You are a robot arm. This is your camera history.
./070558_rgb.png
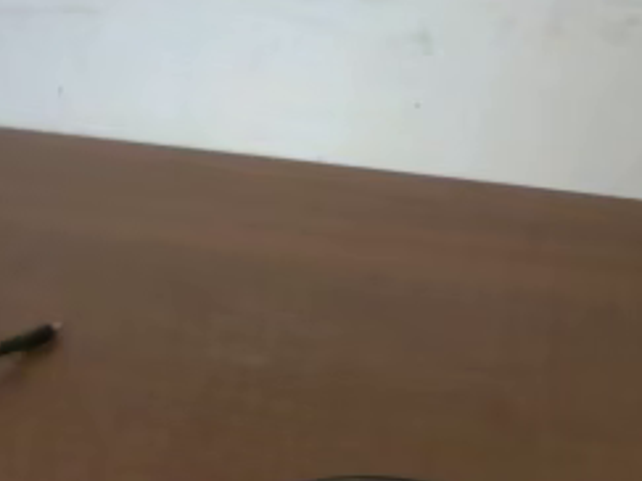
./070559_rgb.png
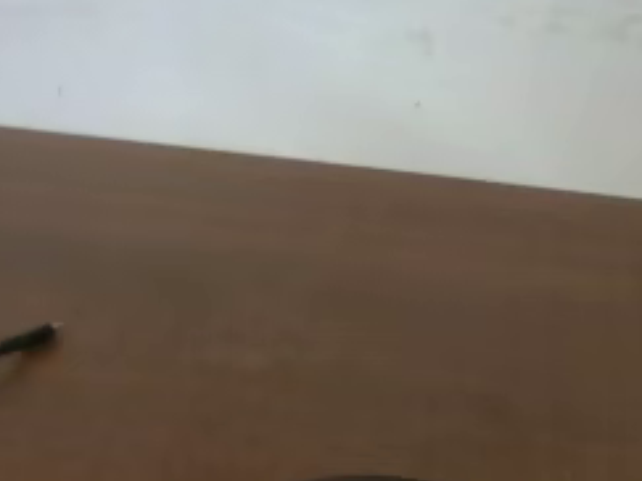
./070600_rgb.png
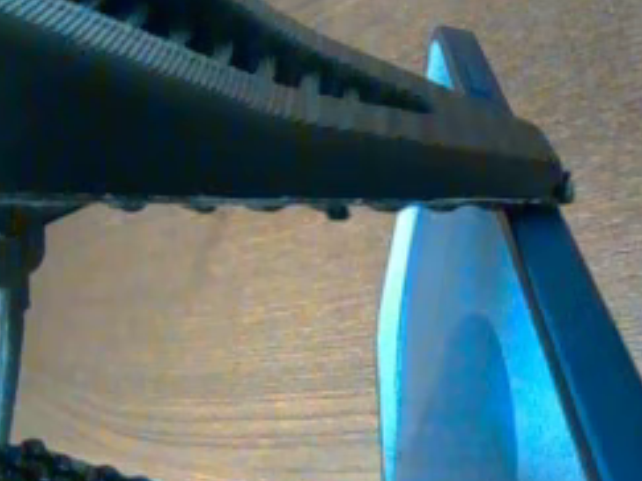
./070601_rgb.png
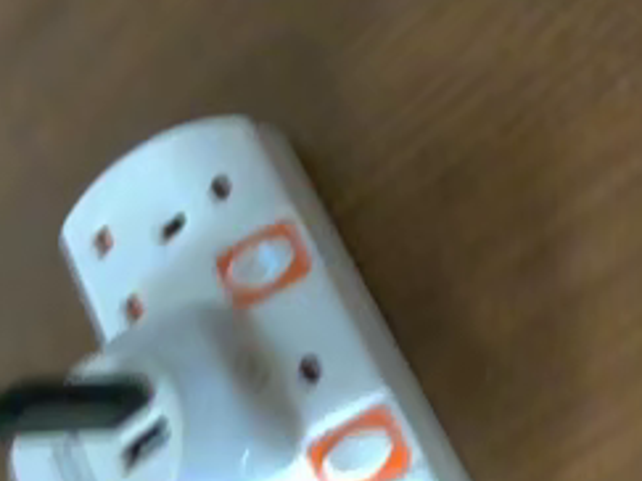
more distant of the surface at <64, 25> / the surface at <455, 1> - the surface at <64, 25>
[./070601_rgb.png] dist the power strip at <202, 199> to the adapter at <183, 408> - 68mm
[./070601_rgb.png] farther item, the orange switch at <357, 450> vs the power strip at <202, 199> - the power strip
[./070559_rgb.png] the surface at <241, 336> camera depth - 446mm
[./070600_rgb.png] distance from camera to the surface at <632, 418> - 67mm
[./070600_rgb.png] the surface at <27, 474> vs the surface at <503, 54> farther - the surface at <503, 54>
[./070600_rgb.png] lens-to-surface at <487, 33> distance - 258mm
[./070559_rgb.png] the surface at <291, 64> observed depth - 624mm
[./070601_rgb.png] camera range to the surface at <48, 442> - 205mm
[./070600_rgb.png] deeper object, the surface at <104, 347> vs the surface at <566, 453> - the surface at <104, 347>
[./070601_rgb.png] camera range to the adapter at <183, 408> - 185mm
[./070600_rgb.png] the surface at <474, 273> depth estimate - 107mm
